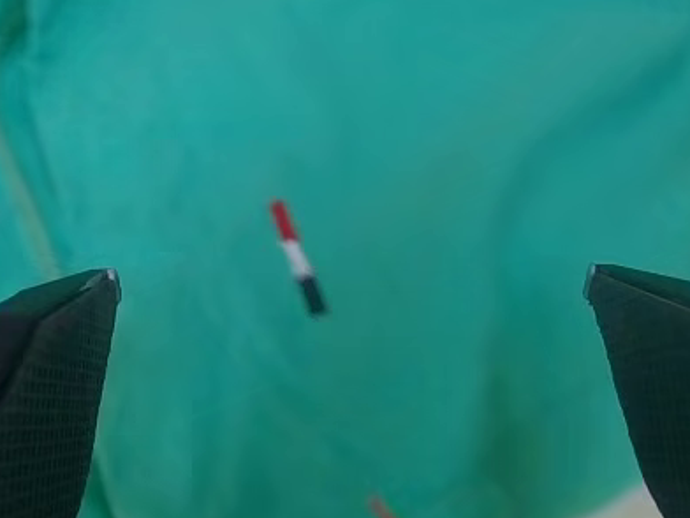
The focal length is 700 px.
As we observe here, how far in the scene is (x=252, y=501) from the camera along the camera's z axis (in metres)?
0.143

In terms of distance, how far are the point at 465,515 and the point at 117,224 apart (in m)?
0.104

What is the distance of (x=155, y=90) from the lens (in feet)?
0.626

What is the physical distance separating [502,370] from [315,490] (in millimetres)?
49

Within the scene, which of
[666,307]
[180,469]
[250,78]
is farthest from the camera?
[250,78]

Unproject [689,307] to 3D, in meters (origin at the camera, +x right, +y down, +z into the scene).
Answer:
(0.039, 0.005, 0.081)

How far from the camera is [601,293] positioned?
0.340 ft

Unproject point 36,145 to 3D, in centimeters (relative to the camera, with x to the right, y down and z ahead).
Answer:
(-7.9, -2.9, 17.3)

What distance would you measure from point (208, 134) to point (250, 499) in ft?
0.316

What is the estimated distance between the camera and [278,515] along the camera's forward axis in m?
0.143

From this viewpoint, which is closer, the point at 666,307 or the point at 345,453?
the point at 666,307

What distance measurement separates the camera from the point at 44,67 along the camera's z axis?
0.602ft

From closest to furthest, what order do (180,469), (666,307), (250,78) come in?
(666,307), (180,469), (250,78)

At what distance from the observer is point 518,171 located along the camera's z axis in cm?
18.9

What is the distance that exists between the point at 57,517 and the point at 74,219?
0.347ft

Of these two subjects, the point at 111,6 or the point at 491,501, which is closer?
the point at 491,501

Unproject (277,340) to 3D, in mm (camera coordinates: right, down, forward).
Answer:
(-16, 19, 163)

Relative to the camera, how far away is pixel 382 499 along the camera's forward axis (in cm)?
14.6

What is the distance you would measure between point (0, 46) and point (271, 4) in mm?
79

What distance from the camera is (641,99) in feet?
0.716

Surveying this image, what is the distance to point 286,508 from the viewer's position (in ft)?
0.471

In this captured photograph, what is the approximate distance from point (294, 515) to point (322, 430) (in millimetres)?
18
